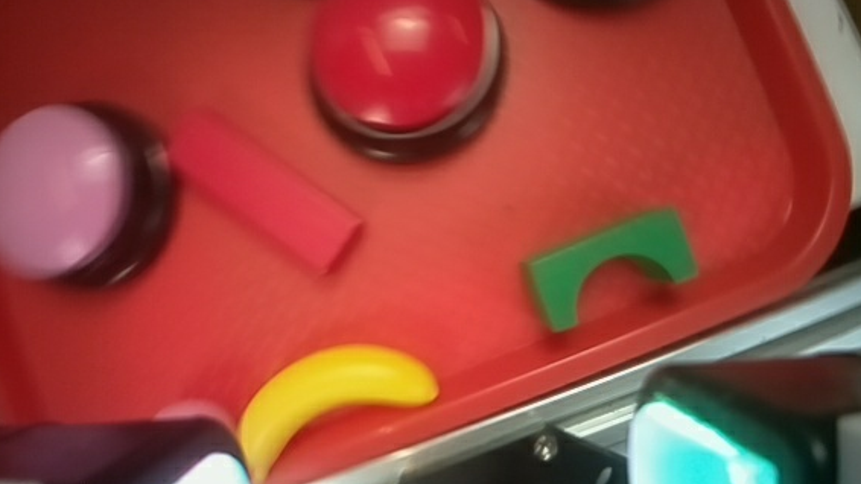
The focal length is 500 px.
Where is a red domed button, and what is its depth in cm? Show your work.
Location: (403, 46)
Endpoints: (313, 36), (500, 50)
Span in pixels = √((500 - 313)² + (50 - 36)²) = 188 px
Physical span ≈ 7.6 cm
Depth = focal length · physical span / span in pixels = 500 · 7.6 / 188 = 20.2 cm
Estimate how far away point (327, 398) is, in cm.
20.7
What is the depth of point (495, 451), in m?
0.205
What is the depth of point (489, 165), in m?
0.226
